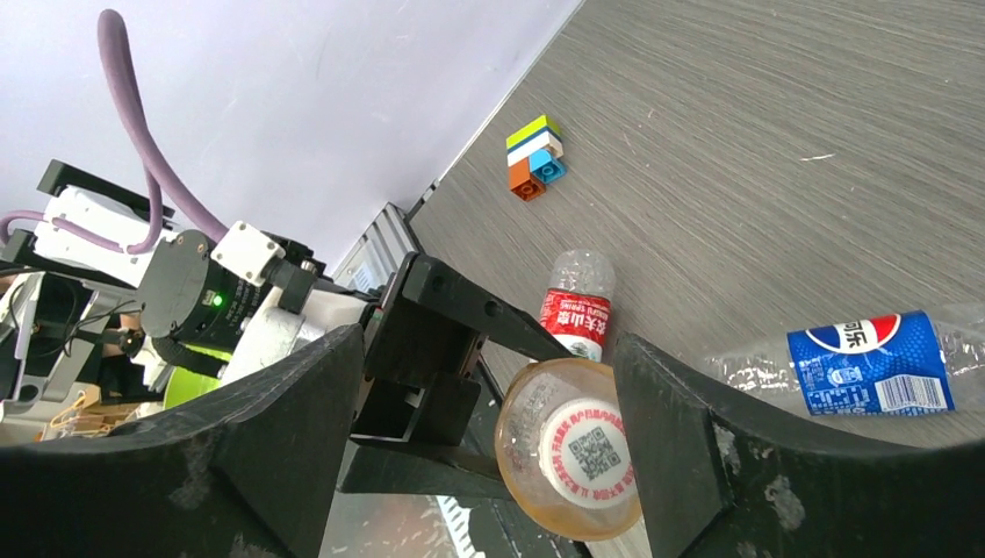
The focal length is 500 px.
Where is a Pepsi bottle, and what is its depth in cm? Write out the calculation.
Position in the image: (897, 363)
Opposite edges: (842, 323), (850, 414)
Apparent span = √((850 − 842)² + (414 − 323)²) = 91 px
Actual span ≈ 5.9 cm
Depth = focal length × actual span / apparent span = 500 × 5.9 / 91 = 32.4 cm
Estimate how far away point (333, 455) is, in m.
0.12
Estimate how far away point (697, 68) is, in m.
0.54
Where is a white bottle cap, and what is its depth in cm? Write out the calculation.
Position in the image: (586, 467)
Opposite edges: (572, 401), (595, 508)
Apparent span = √((595 − 572)² + (508 − 401)²) = 109 px
Actual span ≈ 3.0 cm
Depth = focal length × actual span / apparent span = 500 × 3.0 / 109 = 13.8 cm
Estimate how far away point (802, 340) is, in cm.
33.4
